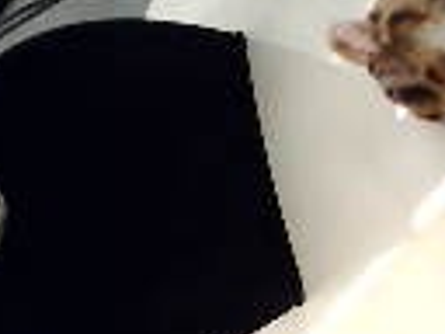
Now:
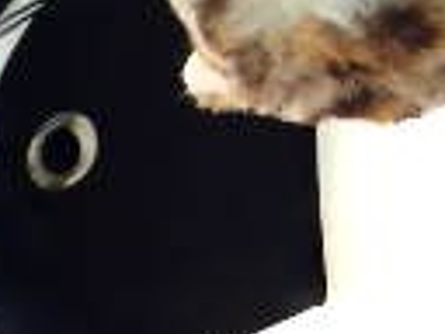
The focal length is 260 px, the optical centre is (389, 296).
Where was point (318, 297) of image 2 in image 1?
[296, 297]
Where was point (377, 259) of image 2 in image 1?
[346, 243]
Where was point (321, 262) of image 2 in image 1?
[289, 257]
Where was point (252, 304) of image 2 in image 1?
[207, 322]
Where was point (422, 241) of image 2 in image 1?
[393, 212]
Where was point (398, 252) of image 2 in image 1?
[367, 230]
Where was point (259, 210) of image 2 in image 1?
[194, 216]
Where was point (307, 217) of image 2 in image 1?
[261, 209]
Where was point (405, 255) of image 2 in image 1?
[376, 233]
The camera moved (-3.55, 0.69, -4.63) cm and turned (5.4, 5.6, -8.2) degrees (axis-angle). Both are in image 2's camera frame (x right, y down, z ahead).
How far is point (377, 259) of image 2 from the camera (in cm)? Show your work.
Same point in image 1: (346, 243)
Lens distortion: small
Corrected for the turn = (346, 243) rotated by (-5.4, -5.6, 8.2) degrees = (327, 260)
Disparity in x = 327 - 377 = -50 px
Pixels from centre = 327 - 389 = -62 px
Depth = (focal length * move right - pixels from centre * move ahead) / disparity = (260 * (-3.55) - (-62) * (-4.63)) / (-50) = (-923 - 287.06) / (-50) = -1210.06 / (-50) = 24.2 cm
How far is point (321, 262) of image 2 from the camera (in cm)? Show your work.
Same point in image 1: (289, 257)
Lens distortion: small
Corrected for the turn = (289, 257) rotated by (-5.4, -5.6, 8.2) degrees = (265, 265)
Disparity in x = 265 - 321 = -56 px
Pixels from centre = 265 - 389 = -124 px
Depth = (focal length * move right - pixels from centre * move ahead) / disparity = (260 * (-3.55) - (-124) * (-4.63)) / (-56) = (-923 - 574.12) / (-56) = -1497.12 / (-56) = 26.7 cm
